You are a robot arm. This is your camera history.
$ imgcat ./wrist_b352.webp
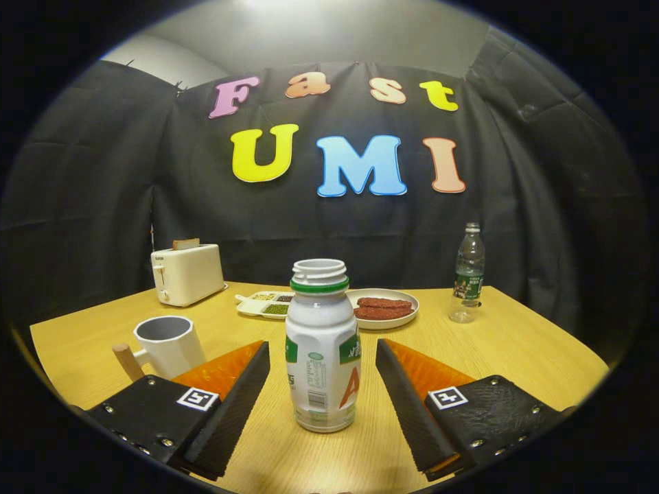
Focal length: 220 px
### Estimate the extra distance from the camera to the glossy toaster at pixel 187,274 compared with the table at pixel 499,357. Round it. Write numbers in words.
thirty-two centimetres

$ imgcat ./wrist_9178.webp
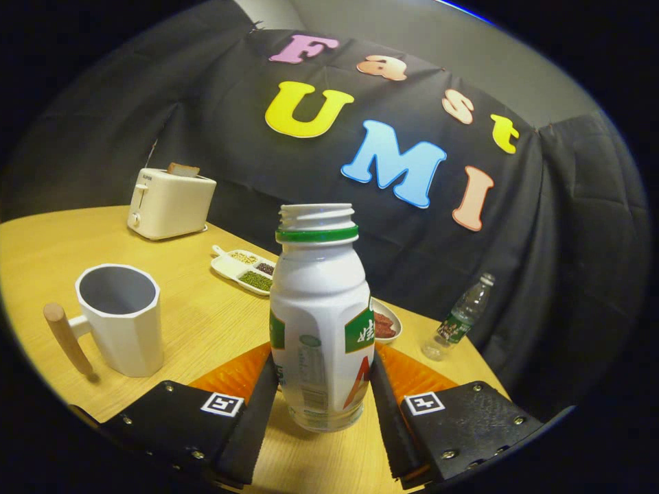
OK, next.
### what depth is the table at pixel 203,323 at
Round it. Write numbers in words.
twenty-eight centimetres

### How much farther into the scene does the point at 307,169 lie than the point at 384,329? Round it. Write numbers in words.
forty centimetres

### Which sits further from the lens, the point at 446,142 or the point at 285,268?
the point at 446,142

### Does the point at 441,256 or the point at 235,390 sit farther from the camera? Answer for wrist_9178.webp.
the point at 441,256

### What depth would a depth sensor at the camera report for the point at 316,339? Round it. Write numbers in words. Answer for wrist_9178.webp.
nine centimetres

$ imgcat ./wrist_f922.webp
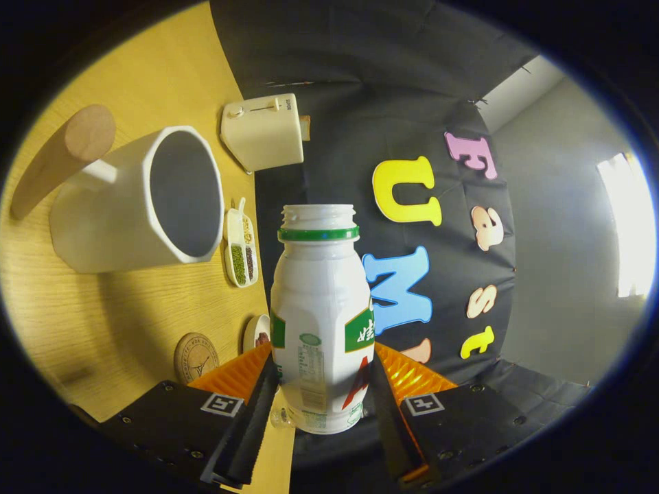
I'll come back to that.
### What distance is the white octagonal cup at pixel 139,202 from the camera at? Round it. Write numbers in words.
eight centimetres

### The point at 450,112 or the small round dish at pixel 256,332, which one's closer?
the small round dish at pixel 256,332

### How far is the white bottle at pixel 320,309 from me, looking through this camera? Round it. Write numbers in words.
nine centimetres

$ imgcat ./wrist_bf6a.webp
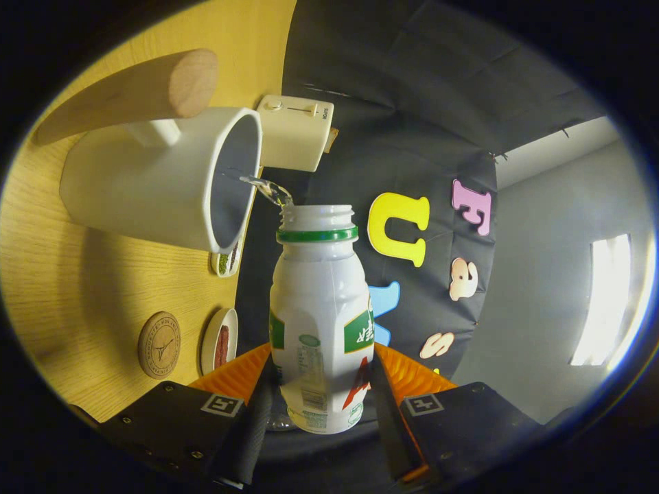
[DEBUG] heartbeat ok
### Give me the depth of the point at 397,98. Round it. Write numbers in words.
eighty-nine centimetres

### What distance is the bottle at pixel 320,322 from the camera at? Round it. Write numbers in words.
nine centimetres

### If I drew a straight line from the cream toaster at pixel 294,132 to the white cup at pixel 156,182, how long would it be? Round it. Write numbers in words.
forty-three centimetres

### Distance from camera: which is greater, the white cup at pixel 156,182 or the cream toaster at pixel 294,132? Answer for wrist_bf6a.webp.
the cream toaster

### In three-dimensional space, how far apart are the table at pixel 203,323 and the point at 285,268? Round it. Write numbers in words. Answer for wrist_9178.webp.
twenty-eight centimetres

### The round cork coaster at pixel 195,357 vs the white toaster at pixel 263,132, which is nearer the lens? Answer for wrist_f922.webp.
the round cork coaster

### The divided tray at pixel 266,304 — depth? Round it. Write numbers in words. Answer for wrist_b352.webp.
fifty-four centimetres

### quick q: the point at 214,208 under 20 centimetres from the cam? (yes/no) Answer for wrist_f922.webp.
yes

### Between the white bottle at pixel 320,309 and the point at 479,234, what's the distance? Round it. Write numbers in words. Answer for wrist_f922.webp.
one hundred sixteen centimetres

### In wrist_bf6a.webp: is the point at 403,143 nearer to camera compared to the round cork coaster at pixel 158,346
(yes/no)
no

